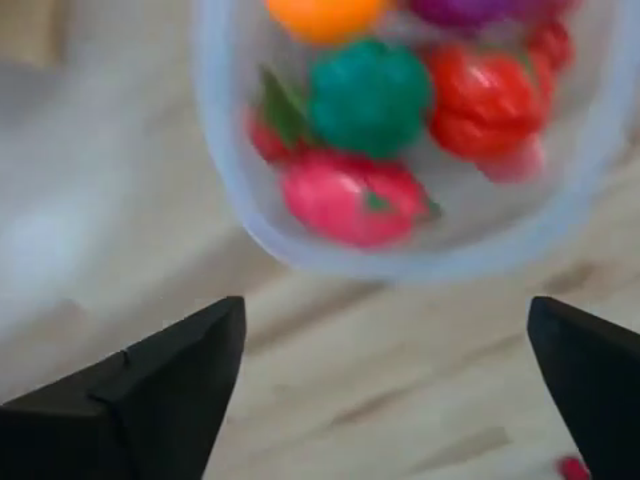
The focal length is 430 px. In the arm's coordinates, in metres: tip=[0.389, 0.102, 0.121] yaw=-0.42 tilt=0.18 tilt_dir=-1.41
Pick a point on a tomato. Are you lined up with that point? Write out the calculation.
Tomato: at (356, 199)
Spot straight below the gripper: (363, 195)
Offset right in the picture: about -0.003 m
Offset up in the picture: about -0.001 m
Picture right, in the arm's axes = (cos(yaw), sin(yaw)) = (cos(-0.42), sin(-0.42)) = (0.913, -0.408)
Picture up, in the arm's axes = (-sin(yaw), cos(yaw)) = (0.408, 0.913)
Move = offset right * picture right + offset up * picture up = -0.003 * (0.913, -0.408) + (-0.001) * (0.408, 0.913) = (-0.003, 0.000) m
Goal = tip + move = (0.389, 0.102) + (-0.003, 0.000) = (0.386, 0.102) m
Distance to move = sqrt((-0.003)^2 + 0.000^2) = 0.003 m
Lined up (within 0.02 m)? 0.003 < 0.02, so yes
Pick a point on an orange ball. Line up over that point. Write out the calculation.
Orange ball: at (326, 22)
Spot straight below the gripper: (363, 195)
Offset right in the picture: about -0.013 m
Offset up in the picture: about 0.065 m
Picture right, in the arm's axes = (cos(yaw), sin(yaw)) = (cos(-0.42), sin(-0.42)) = (0.913, -0.408)
Picture up, in the arm's axes = (-sin(yaw), cos(yaw)) = (0.408, 0.913)
Move = offset right * picture right + offset up * picture up = -0.013 * (0.913, -0.408) + 0.065 * (0.408, 0.913) = (0.015, 0.065) m
Goal = tip + move = (0.389, 0.102) + (0.015, 0.065) = (0.404, 0.167) m
Distance to move = sqrt(0.015^2 + 0.065^2) = 0.067 m
Lined up before the move (within 0.02 m)? 0.067 >= 0.02, so no
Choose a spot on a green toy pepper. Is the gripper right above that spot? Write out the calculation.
Green toy pepper: at (371, 82)
Spot straight below the gripper: (363, 195)
Offset right in the picture: about 0.003 m
Offset up in the picture: about 0.046 m
Picture right, in the arm's axes = (cos(yaw), sin(yaw)) = (cos(-0.42), sin(-0.42)) = (0.913, -0.408)
Picture up, in the arm's axes = (-sin(yaw), cos(yaw)) = (0.408, 0.913)
Move = offset right * picture right + offset up * picture up = 0.003 * (0.913, -0.408) + 0.046 * (0.408, 0.913) = (0.022, 0.041) m
Goal = tip + move = (0.389, 0.102) + (0.022, 0.041) = (0.411, 0.143) m
Distance to move = sqrt(0.022^2 + 0.041^2) = 0.047 m
Lined up (within 0.02 m)? 0.047 >= 0.02, so no
